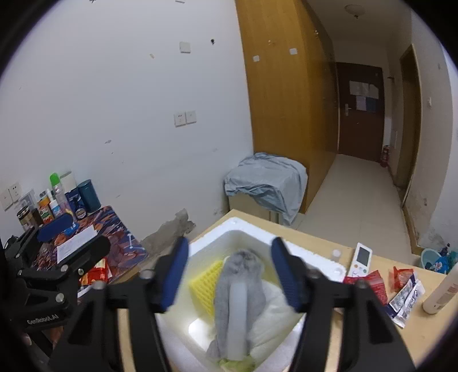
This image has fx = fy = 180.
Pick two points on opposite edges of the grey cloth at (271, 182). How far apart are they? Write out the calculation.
Actual size: about 63.6 cm
Opposite edges: (237, 166), (302, 197)
Apparent size = sqrt((302 - 237)^2 + (197 - 166)^2) = 72 px
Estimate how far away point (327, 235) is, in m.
1.35
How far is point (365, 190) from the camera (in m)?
1.86
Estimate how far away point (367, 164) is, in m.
2.59
